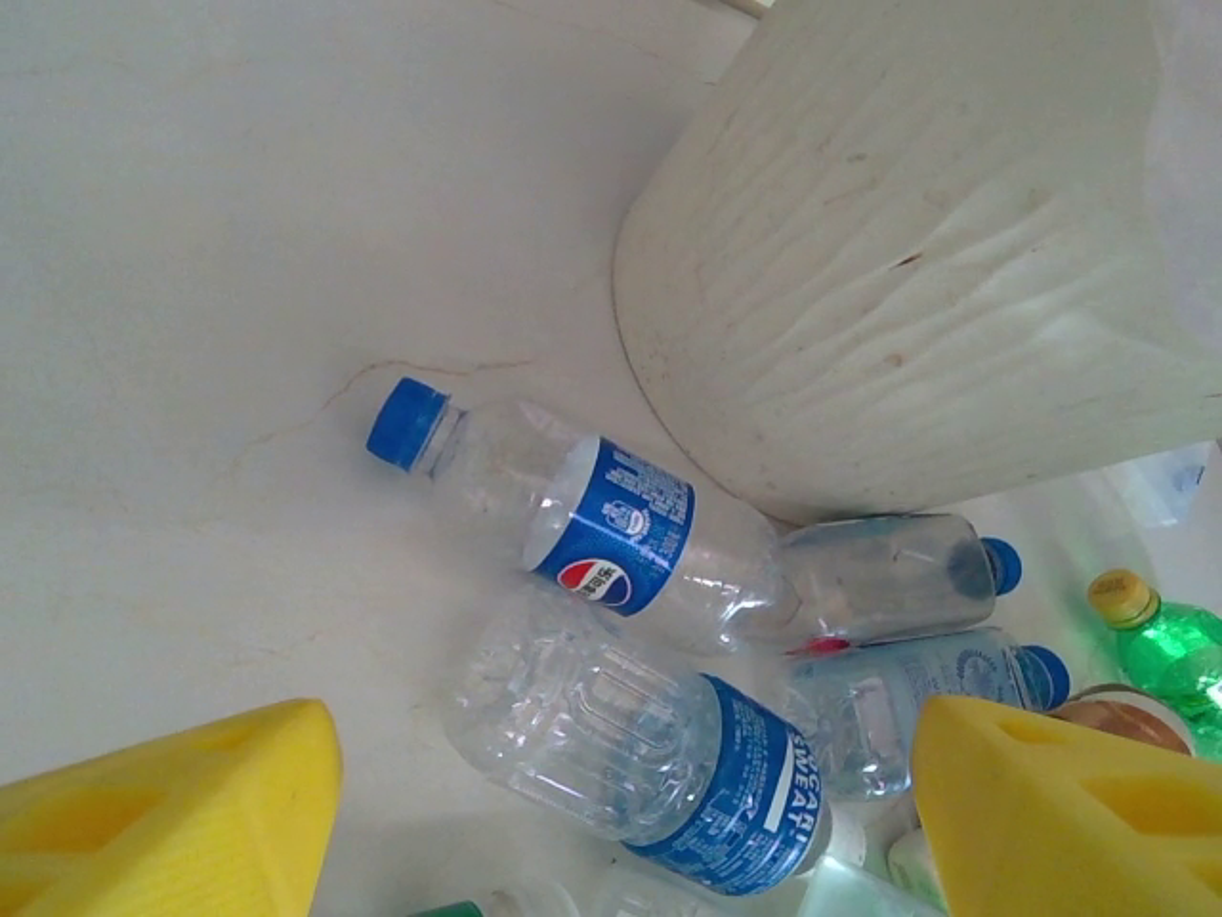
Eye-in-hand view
If this photo were flipped top-to-bottom, which side of the green bottle at (1169, 640) would the blue cap at (405, 425) be on: right or left?
left

Which side of the blue-labelled bottle at (596, 725), left or right in the image, would need padding to protect it from a sideways knock against the green bottle at (1169, 640)?
right

Turning the image 90 degrees clockwise, in which half would the blue cap at (405, 425) land, top or bottom?
top

Under the rule 'ignore the blue-labelled bottle at (596, 725) unless it is the nearer of it and the green bottle at (1169, 640) to the lens', is the blue-labelled bottle at (596, 725) ignored?
no

Suppose a person claims the blue cap at (405, 425) is farther from the lens than the green bottle at (1169, 640). Is that person wrong or right?
wrong

